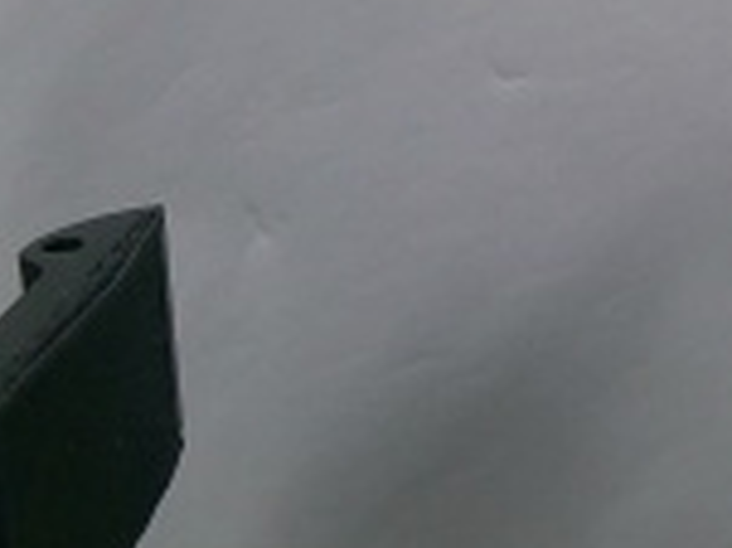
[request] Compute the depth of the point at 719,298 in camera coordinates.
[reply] The camera is 14.1 cm from the point at 719,298.
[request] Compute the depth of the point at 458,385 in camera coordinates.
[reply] The camera is 14.5 cm from the point at 458,385.
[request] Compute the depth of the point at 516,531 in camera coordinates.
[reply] The camera is 15.1 cm from the point at 516,531.
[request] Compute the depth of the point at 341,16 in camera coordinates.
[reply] The camera is 13.3 cm from the point at 341,16.
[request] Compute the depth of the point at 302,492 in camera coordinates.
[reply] The camera is 15.0 cm from the point at 302,492.
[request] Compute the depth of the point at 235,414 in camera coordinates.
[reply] The camera is 14.7 cm from the point at 235,414.
